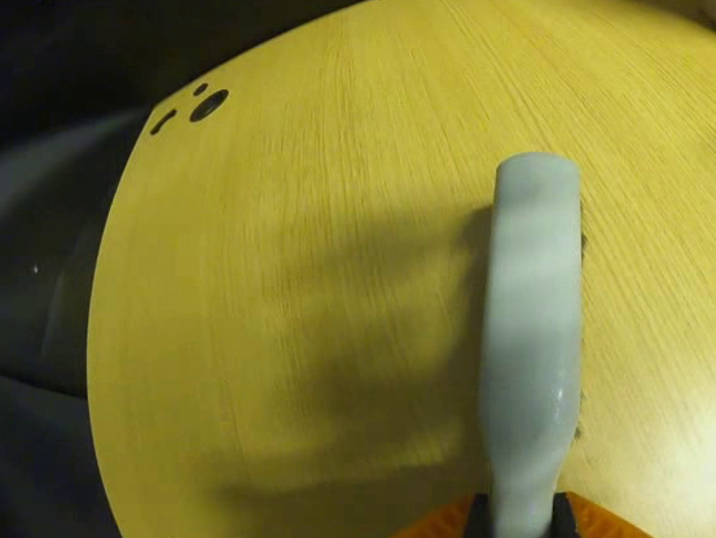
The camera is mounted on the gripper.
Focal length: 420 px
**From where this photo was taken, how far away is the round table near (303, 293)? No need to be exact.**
0.22 metres.

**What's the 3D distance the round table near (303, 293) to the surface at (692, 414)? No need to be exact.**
0.20 metres.

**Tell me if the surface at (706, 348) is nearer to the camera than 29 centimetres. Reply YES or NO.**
YES.

